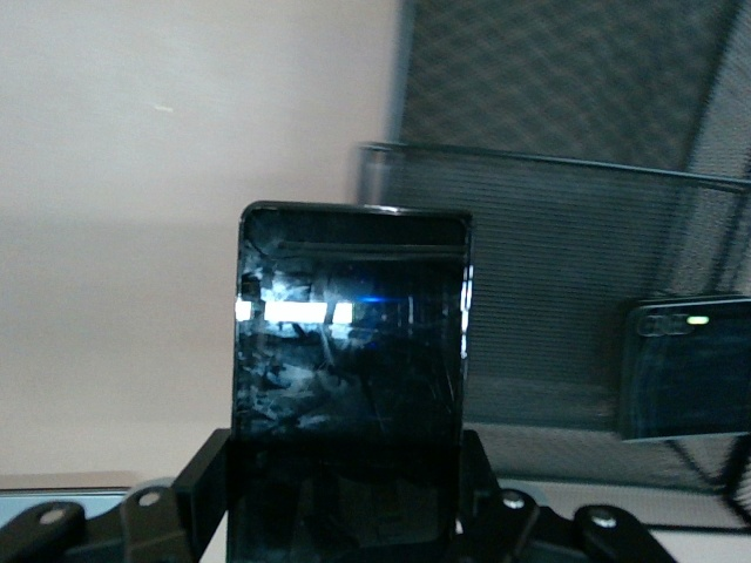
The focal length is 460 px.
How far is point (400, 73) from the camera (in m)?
0.33
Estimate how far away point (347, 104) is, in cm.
33.1
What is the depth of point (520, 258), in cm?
35.6
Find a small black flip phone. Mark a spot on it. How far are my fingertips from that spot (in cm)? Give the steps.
Where the fingertips would meet: pixel (348, 448), depth ≈ 16.4 cm
Small black flip phone: pixel (685, 366), depth ≈ 31.8 cm
Forward = object depth - fingertip depth = 31.8 - 16.4 = 15.4 cm
Right of the fingertips ≈ 22.8 cm
Down from the fingertips ≈ -0.1 cm
Distance = √(forward² + right² + down²) = √(15.4² + 22.8² + (-0.1)²) = 27.5 cm
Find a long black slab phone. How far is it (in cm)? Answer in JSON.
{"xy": [350, 340], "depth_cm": 15.0}
